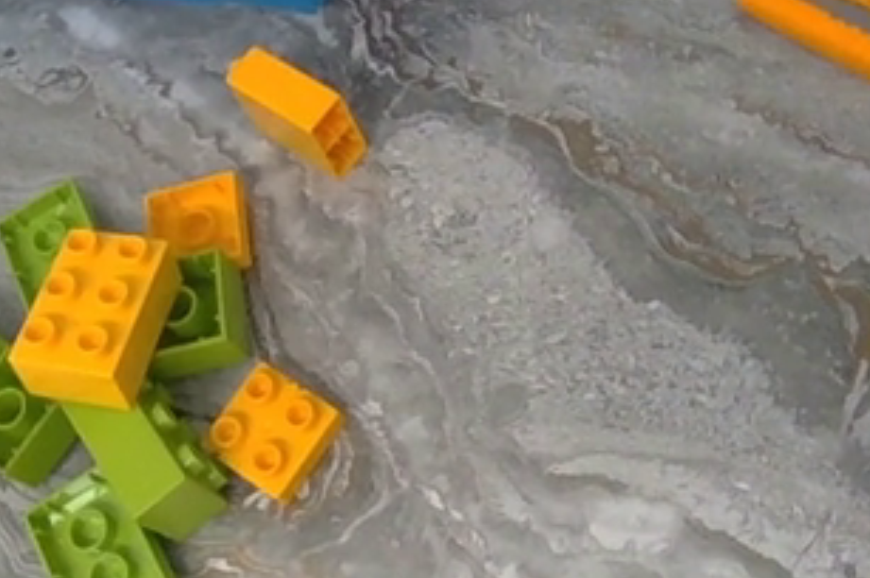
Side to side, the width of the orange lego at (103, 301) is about 0.035m.
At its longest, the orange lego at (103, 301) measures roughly 0.050m.
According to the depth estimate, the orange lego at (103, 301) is 0.309m from the camera.
